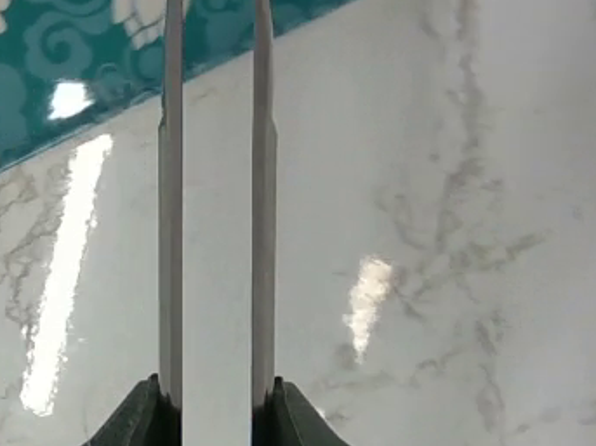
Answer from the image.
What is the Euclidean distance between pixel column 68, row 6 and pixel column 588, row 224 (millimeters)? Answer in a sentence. The actual distance between pixel column 68, row 6 and pixel column 588, row 224 is close to 232 mm.
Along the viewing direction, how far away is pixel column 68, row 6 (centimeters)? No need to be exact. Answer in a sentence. Pixel column 68, row 6 lies at roughly 28 cm from the camera.
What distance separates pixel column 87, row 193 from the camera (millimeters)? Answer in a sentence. From where the picture was taken, pixel column 87, row 193 is about 293 mm away.
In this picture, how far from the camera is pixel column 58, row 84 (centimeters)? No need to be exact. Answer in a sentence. Pixel column 58, row 84 appears at a camera distance of 28 cm.
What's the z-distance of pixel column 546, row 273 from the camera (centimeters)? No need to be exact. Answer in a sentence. Relative to the camera, pixel column 546, row 273 sits at a depth of 30 cm.
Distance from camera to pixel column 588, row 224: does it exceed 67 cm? No.
